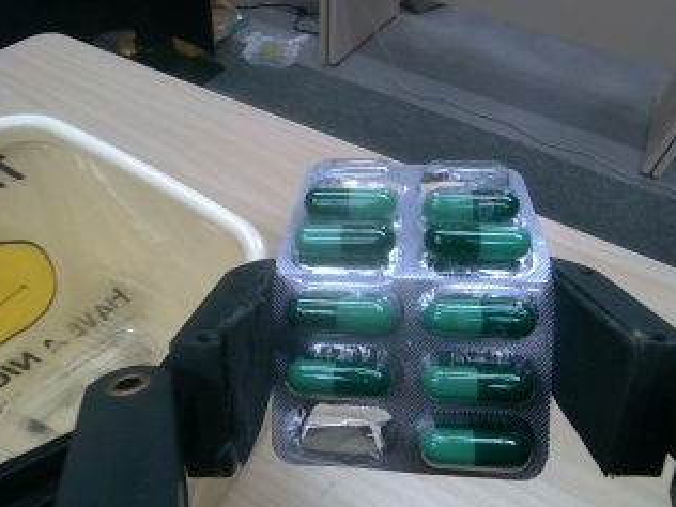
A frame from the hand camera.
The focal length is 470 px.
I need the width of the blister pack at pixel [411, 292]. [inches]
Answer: About 2.1 inches
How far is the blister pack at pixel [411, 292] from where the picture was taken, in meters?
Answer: About 0.088 meters
